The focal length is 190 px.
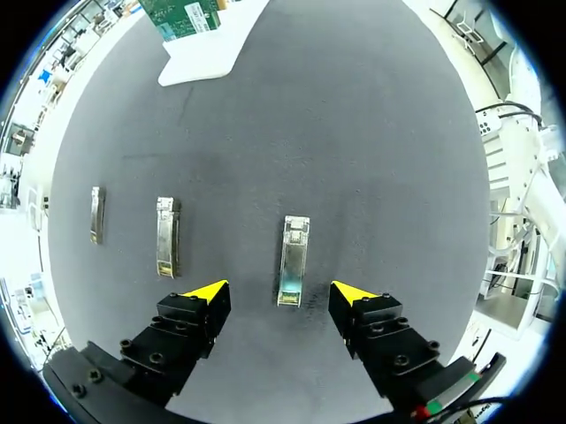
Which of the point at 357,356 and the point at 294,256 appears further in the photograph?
the point at 294,256

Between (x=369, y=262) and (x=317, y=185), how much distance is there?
0.06 metres

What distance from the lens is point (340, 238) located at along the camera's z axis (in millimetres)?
113

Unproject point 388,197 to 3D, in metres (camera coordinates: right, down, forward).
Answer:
(0.072, -0.012, 0.114)

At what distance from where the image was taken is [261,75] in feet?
0.39

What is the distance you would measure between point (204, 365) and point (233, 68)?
258mm

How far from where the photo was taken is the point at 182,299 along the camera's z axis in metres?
0.07

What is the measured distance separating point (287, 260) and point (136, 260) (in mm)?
124

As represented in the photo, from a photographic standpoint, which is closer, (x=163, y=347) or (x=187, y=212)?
(x=163, y=347)

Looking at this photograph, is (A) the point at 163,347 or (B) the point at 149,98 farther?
(B) the point at 149,98

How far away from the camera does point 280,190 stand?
0.12 metres

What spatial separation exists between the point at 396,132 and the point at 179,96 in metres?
0.19

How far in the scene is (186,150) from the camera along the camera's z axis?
0.12 meters

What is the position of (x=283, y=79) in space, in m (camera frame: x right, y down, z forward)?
(-0.001, -0.109, 0.120)

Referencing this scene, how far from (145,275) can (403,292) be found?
0.20 meters

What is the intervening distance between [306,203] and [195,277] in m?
0.09

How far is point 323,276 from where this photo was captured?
11.2 centimetres

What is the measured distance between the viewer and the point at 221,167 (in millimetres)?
117

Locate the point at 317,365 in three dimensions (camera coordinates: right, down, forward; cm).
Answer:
(2.5, 11.6, 10.8)

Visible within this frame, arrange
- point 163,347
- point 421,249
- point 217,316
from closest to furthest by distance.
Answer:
point 163,347, point 217,316, point 421,249

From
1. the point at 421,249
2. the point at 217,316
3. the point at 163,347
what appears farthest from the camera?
the point at 421,249

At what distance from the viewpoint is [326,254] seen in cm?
11.3

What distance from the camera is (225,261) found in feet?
0.37
